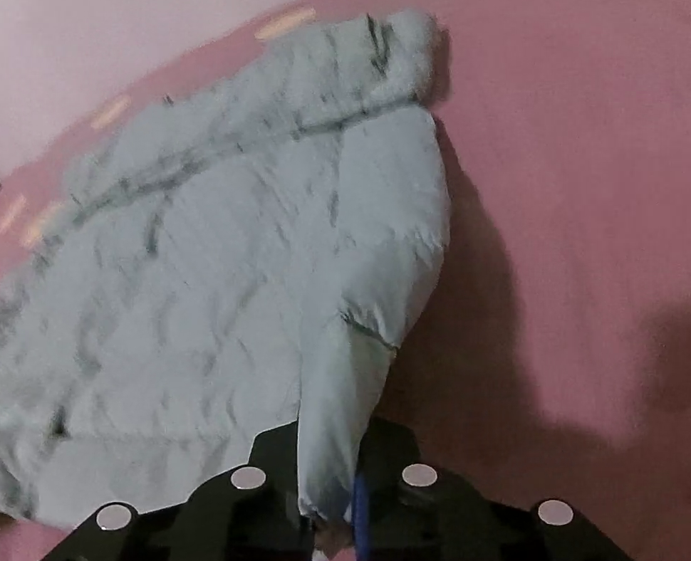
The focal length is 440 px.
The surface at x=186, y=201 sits 29.5 cm from the camera.
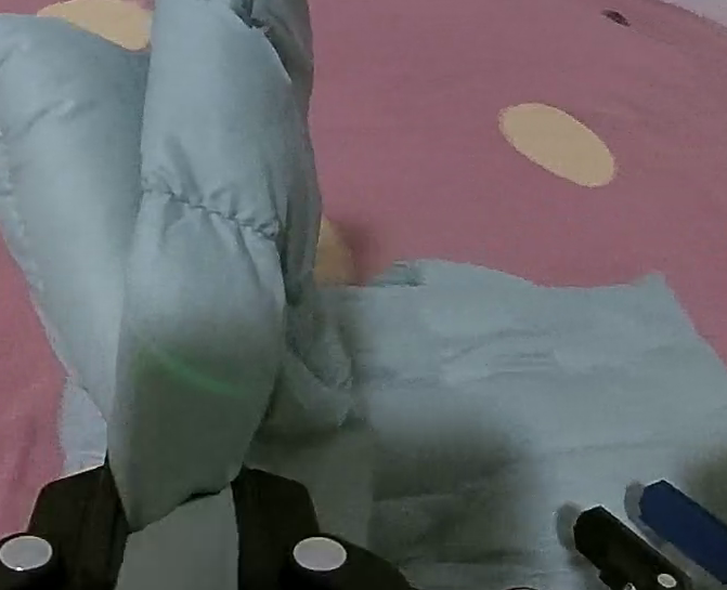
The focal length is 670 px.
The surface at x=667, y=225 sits 49.5 cm from the camera.
